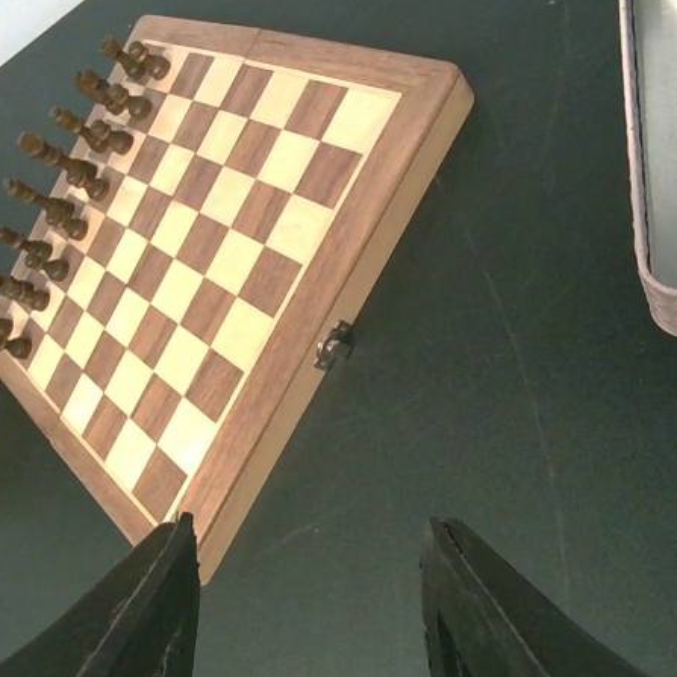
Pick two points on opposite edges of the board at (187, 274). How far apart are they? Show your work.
Actual size ≈ 28.6 cm
Edge pixels: (77, 474), (317, 39)
Apparent size = √((317 - 77)² + (474 - 39)²) = 497 px
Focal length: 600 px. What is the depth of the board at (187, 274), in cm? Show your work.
Depth = focal length · actual size / apparent size = 600 · 28.6 / 497 = 34.5 cm
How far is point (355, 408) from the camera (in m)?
0.286
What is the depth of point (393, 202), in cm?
27.8
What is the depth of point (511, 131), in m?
0.274
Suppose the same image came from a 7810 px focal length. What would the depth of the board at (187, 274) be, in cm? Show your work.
Depth = focal length · actual size / apparent size = 7810 · 28.6 / 497 = 449.4 cm
